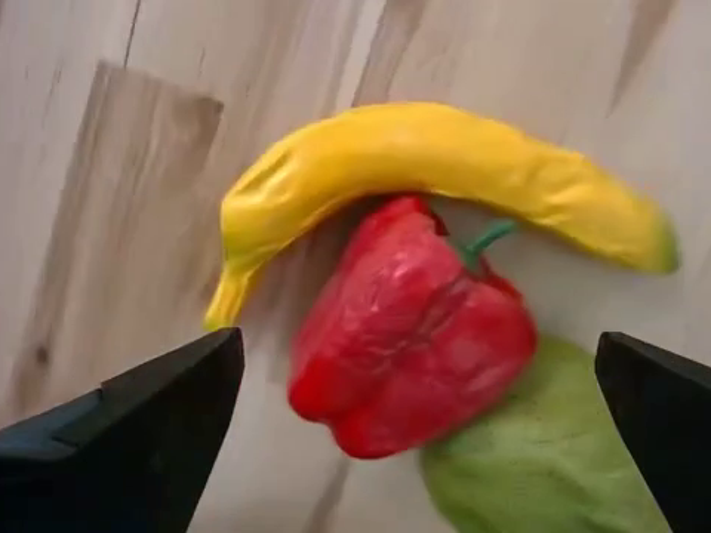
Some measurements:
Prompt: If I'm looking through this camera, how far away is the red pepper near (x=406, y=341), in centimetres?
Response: About 15 cm.

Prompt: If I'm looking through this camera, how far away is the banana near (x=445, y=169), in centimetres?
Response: About 16 cm.

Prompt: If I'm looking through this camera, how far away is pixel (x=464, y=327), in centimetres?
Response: About 15 cm.

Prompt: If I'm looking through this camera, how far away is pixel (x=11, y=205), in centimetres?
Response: About 18 cm.

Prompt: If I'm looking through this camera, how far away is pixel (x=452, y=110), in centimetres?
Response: About 17 cm.

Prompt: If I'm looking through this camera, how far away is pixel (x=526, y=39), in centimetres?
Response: About 20 cm.

